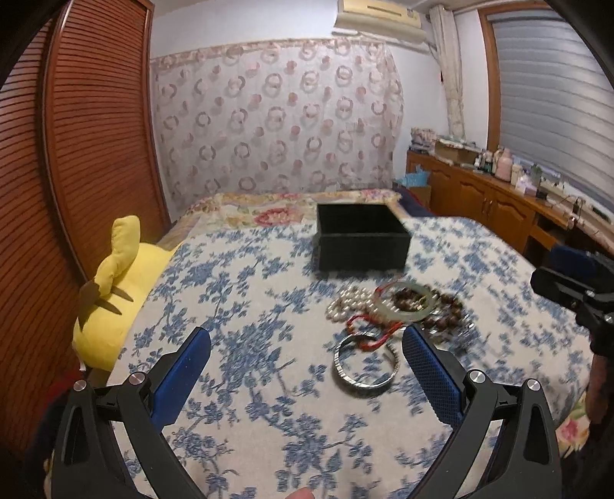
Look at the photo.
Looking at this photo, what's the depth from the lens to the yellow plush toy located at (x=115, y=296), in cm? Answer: 41.4 cm
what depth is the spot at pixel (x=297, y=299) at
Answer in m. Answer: 0.290 m
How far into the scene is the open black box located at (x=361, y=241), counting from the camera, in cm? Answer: 30.9 cm
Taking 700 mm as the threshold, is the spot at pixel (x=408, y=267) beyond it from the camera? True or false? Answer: False
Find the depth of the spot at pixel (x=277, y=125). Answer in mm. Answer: 1840 mm
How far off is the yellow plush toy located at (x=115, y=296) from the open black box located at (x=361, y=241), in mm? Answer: 540 mm
